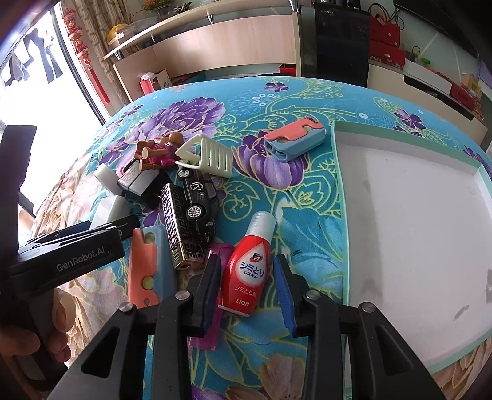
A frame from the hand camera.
Prompt: How far does the cream clip located at (209, 157) sit from the red stain-remover bottle located at (246, 274)?
Response: roughly 9.8 cm

Prompt: will need to grip the red stain-remover bottle, how wide is it
Response: It's about 2.7 cm across.

Prompt: What distance separates the patterned bar located at (181, 228) from the black toy car located at (200, 197)?
Response: approx 2.7 cm

Prompt: Out of the coral-blue cutter and the red stain-remover bottle, which is closer in?
Response: It looks like the red stain-remover bottle is nearer.

